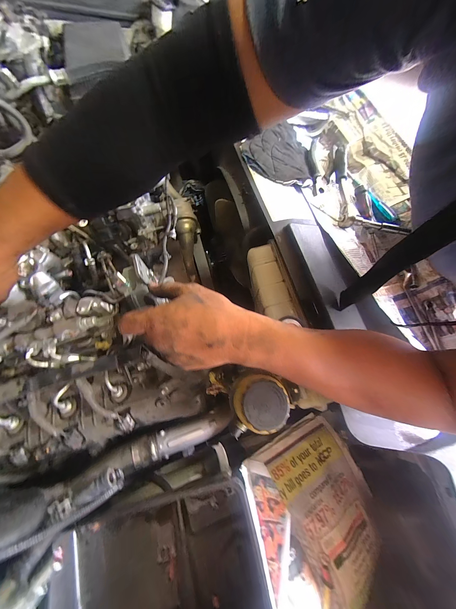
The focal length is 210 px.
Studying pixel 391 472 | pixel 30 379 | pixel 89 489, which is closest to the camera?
pixel 89 489

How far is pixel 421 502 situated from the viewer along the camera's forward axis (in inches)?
13.38

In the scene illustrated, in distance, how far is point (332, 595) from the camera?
319 mm

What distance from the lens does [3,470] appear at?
15.32 inches

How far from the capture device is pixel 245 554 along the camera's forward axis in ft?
1.211

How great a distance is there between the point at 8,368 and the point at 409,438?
2.411 ft

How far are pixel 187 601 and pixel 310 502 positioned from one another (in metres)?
0.257

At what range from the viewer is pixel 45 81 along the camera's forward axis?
0.500 m

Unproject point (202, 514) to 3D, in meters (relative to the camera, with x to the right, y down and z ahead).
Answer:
(-0.048, 0.404, 0.409)

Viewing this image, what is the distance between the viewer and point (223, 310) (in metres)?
0.237

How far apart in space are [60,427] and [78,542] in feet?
0.614

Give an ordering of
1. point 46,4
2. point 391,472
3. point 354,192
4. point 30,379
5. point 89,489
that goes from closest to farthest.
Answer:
point 89,489, point 30,379, point 391,472, point 354,192, point 46,4

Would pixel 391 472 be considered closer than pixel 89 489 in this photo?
No

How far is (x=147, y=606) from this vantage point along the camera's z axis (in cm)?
35.4

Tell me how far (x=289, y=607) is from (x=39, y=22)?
1.467 m

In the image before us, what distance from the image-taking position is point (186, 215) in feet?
1.745

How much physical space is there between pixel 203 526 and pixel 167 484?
9.6cm

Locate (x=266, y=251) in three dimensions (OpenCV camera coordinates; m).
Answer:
(0.071, -0.099, 0.395)

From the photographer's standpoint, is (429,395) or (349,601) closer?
(429,395)

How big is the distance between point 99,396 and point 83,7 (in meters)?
1.091

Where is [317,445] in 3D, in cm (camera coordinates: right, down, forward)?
(20.4, 32.1, 48.5)

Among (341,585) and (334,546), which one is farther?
(334,546)

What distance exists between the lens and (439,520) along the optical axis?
31.3 centimetres
